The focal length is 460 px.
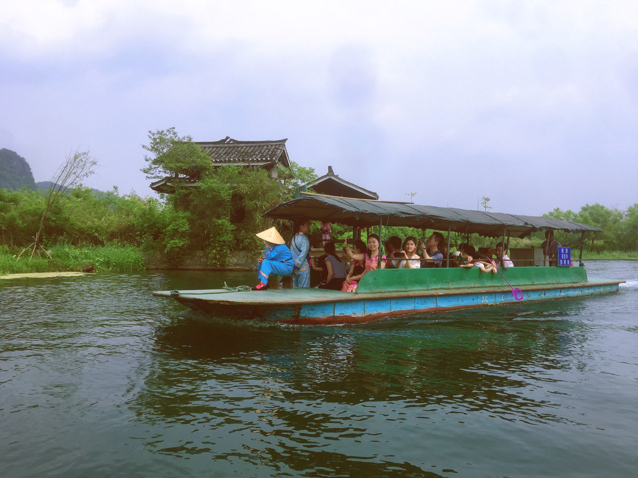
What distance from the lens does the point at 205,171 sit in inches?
861

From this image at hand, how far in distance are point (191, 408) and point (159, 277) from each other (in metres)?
13.4

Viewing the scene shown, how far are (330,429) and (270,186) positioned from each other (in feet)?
58.3

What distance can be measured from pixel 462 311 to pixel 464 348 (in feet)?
9.41

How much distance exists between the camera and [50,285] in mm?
13398

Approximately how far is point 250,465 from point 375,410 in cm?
136

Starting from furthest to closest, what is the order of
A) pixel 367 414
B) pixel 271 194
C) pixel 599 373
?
1. pixel 271 194
2. pixel 599 373
3. pixel 367 414

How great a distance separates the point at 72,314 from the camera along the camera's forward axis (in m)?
8.67

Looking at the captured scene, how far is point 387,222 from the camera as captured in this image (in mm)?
8773

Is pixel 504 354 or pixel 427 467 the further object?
pixel 504 354

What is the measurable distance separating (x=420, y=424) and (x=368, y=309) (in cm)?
374

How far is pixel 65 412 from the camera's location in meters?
3.98

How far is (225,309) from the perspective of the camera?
6.76 meters

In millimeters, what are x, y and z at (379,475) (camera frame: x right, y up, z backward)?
(397, -1561, -3029)

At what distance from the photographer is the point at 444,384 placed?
4836mm

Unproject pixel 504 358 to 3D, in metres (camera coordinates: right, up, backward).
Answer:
(2.39, -1.54, -5.91)

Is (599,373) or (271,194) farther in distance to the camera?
(271,194)

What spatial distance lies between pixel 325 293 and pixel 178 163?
616 inches

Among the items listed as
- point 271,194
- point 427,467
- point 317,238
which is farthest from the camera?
point 271,194

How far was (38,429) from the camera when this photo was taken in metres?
3.64

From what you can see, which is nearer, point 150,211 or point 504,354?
point 504,354

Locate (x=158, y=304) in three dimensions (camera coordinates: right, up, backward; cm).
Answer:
(-355, -145, -1014)

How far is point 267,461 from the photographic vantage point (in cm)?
321
